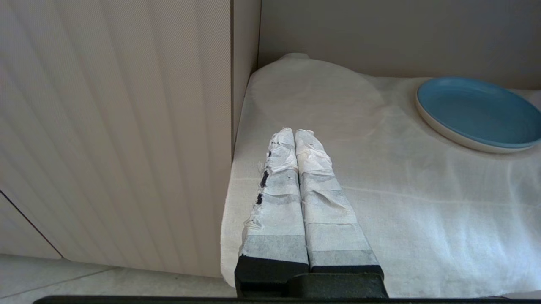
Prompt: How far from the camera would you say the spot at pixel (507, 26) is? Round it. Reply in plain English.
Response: The spot at pixel (507, 26) lies at roughly 57 centimetres from the camera.

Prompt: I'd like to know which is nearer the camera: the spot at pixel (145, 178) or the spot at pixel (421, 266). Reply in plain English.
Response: Of the spot at pixel (145, 178) and the spot at pixel (421, 266), nearest the camera position is the spot at pixel (421, 266).

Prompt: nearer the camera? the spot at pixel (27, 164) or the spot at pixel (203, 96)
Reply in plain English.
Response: In the depth comparison of the spot at pixel (27, 164) and the spot at pixel (203, 96), the closer one is the spot at pixel (203, 96).

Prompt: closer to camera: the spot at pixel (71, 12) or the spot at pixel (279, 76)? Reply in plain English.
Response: In the comparison between the spot at pixel (71, 12) and the spot at pixel (279, 76), the closer to the camera is the spot at pixel (71, 12).

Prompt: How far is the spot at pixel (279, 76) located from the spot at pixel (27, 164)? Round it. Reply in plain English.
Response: Going straight from the spot at pixel (279, 76) to the spot at pixel (27, 164) covers 42 centimetres.

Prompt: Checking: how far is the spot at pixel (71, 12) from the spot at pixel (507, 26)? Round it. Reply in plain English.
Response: A string stretched from the spot at pixel (71, 12) to the spot at pixel (507, 26) would measure 75 centimetres.

